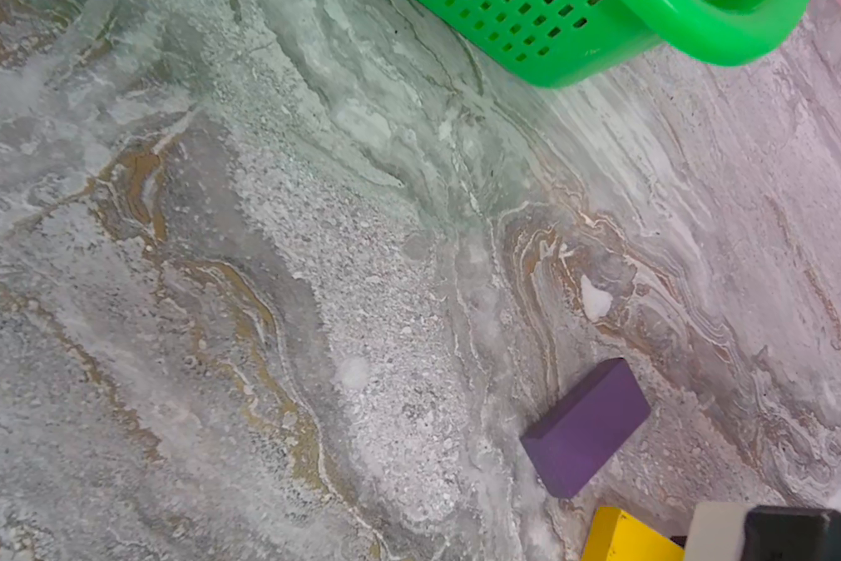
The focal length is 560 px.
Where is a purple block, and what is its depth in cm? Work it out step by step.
Position in the image: (601, 412)
Edges: (561, 399), (613, 454)
Size in the image = √((613 - 561)² + (454 - 399)²) = 76 px
Physical size ≈ 3.3 cm
Distance from the camera = focal length · physical size / size in the image = 560 · 3.3 / 76 = 24.3 cm
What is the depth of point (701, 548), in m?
0.163
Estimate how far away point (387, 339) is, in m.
0.215
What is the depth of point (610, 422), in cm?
24.5
